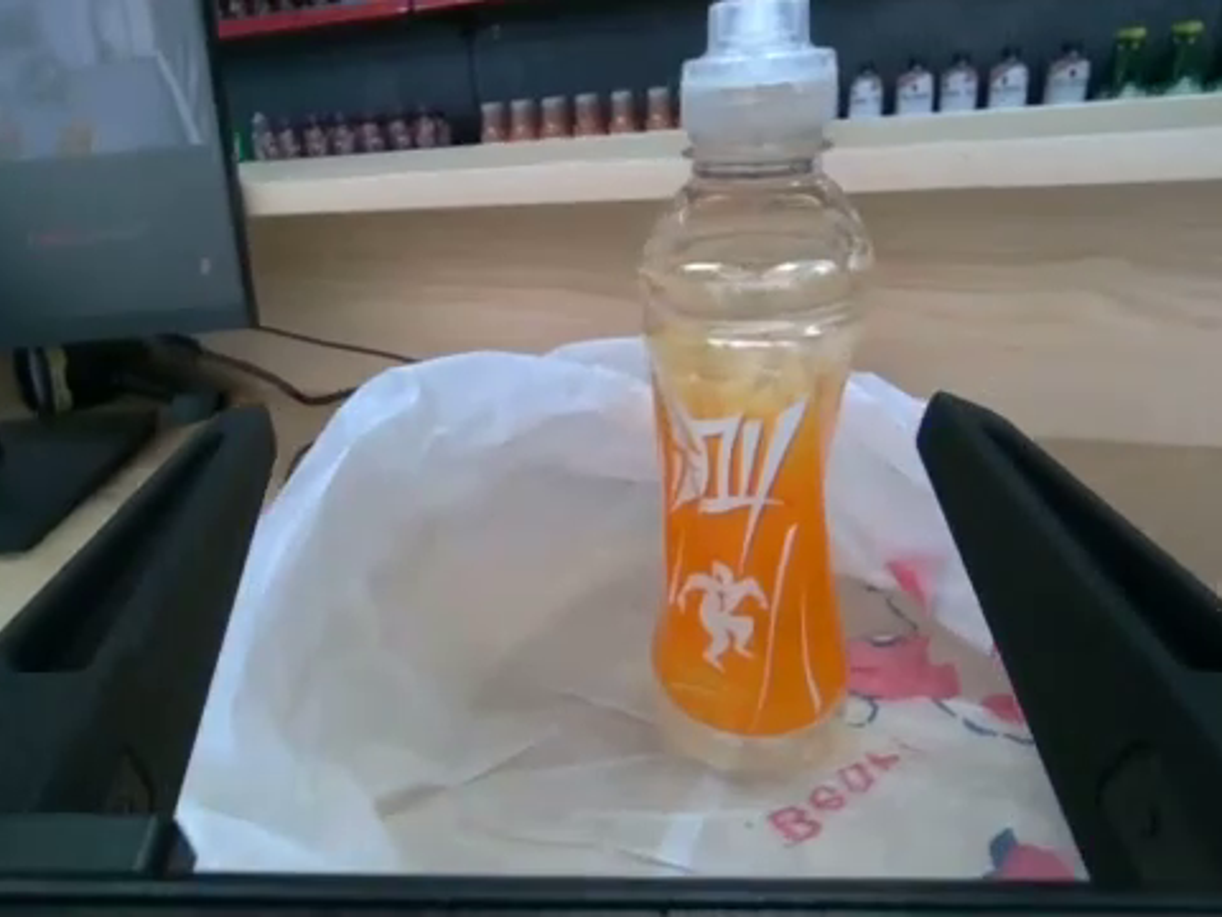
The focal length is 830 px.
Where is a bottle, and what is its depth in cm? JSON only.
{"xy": [754, 485], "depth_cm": 23.1}
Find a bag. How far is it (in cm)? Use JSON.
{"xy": [469, 635], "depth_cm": 32.1}
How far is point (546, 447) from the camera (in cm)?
30.5
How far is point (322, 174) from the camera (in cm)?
48.0
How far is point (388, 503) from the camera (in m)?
0.27
